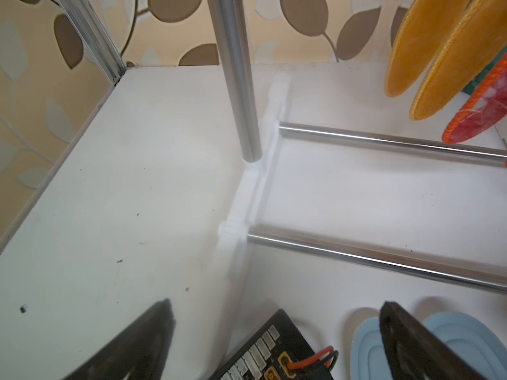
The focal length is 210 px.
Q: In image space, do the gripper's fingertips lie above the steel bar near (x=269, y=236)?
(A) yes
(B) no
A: B
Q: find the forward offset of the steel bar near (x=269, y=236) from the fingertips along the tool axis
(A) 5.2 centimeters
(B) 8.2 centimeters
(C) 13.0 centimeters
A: C
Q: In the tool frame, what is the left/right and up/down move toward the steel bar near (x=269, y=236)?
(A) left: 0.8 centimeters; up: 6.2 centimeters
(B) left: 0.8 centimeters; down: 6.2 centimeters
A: B
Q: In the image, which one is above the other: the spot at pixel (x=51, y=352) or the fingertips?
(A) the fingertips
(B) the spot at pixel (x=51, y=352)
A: A
